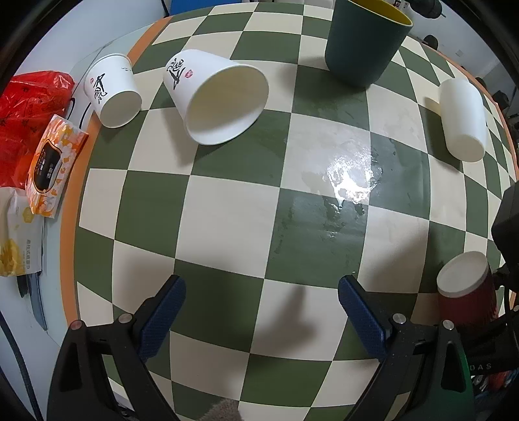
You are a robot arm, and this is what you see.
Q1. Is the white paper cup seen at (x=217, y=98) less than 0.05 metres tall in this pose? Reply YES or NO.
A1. NO

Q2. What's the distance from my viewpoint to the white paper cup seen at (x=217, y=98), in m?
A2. 0.158

